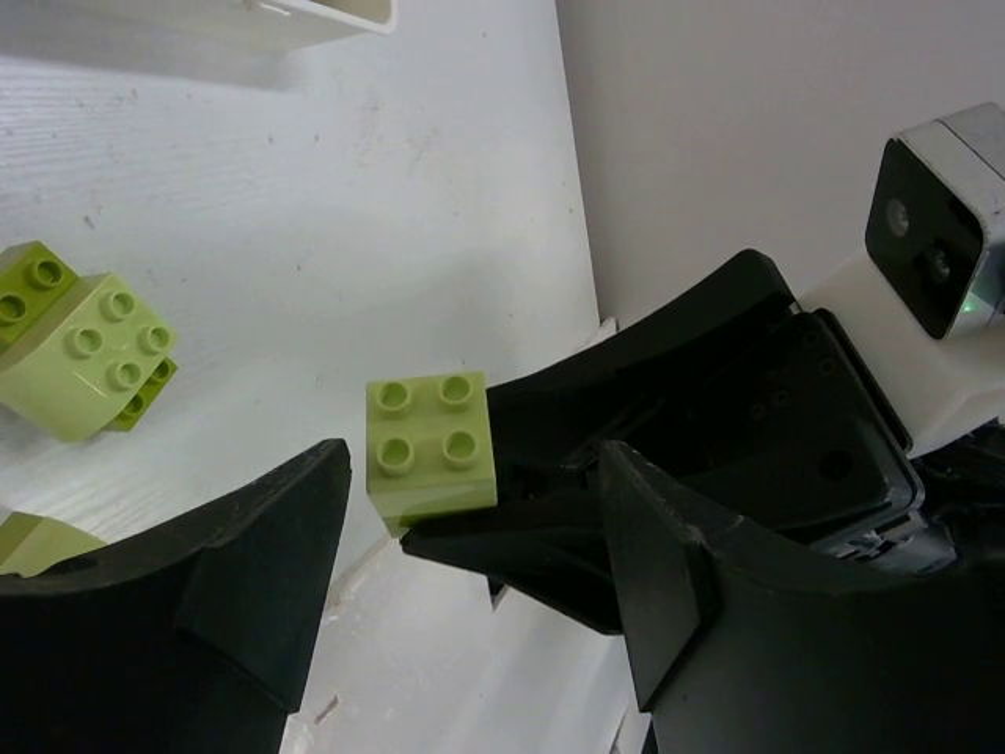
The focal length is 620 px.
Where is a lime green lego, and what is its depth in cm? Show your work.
Pixel: (123, 423)
Endpoints: (116, 431), (174, 362)
Span in pixels = sqrt((174 - 116)**2 + (431 - 362)**2) = 90 px
True span ~ 3.2 cm
Distance from the camera = focal length * true span / span in pixels = 620 * 3.2 / 90 = 22.0 cm
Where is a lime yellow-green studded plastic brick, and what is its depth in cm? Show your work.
Pixel: (431, 467)
Endpoints: (420, 379), (435, 516)
Span in pixels = sqrt((435 - 420)**2 + (516 - 379)**2) = 138 px
True span ~ 3.7 cm
Distance from the camera = focal length * true span / span in pixels = 620 * 3.7 / 138 = 16.6 cm
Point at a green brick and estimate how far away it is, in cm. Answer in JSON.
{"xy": [36, 542], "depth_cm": 19.0}
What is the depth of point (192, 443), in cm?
26.4
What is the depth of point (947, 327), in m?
0.148
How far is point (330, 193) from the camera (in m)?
0.338
